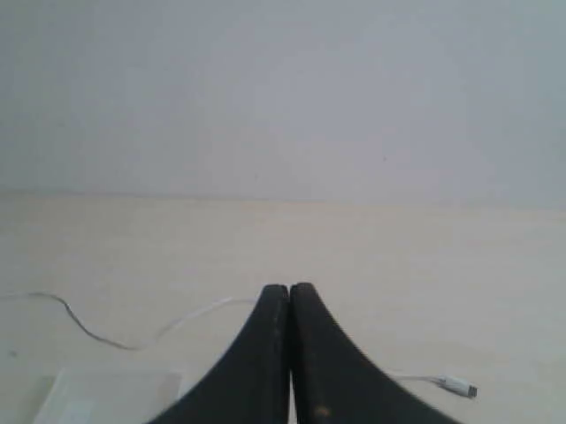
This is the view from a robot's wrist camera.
Question: Could you tell me how far to the left or right the plug located at (459, 386) is from the fingers? I need it in meters.
Answer: 0.156 metres right

Question: What is the depth gap between the gripper fingertips and the plug located at (459, 386), along the approach direction only? I need it in meters.
Answer: 0.200 metres

